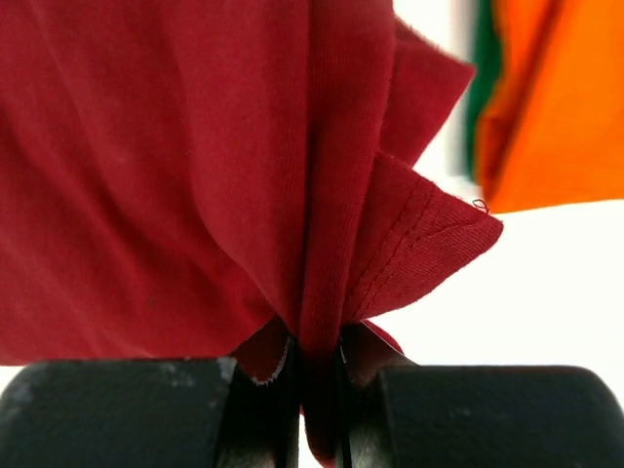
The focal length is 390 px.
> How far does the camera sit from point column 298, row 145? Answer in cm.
10.5 cm
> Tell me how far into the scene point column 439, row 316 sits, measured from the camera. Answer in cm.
29.2 cm
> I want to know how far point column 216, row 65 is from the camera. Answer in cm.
11.7 cm
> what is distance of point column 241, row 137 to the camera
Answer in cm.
11.5 cm
